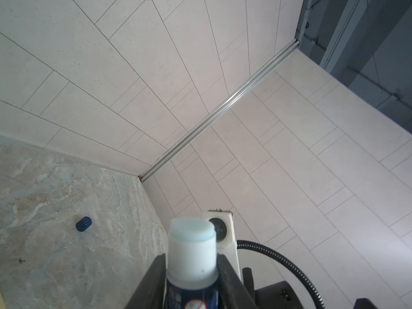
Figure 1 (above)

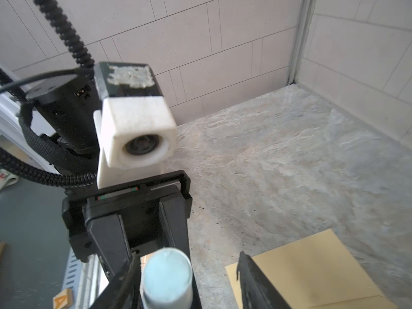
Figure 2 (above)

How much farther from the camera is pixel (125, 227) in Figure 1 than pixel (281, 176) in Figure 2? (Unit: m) 0.08 m
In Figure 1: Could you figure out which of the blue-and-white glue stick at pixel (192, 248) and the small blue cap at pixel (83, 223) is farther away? the small blue cap
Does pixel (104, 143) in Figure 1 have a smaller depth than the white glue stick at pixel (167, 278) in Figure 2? no
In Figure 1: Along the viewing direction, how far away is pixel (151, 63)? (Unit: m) 0.51 m
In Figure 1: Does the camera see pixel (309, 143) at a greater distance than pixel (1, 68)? yes
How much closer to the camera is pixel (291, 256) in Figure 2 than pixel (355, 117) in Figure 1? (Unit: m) 0.40 m
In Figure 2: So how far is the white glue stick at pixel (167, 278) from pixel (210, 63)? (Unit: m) 0.68 m
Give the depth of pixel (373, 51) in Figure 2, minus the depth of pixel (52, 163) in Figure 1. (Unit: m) 0.07 m
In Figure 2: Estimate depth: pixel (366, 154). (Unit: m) 0.47 m
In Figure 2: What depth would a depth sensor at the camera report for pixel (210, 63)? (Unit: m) 0.65 m
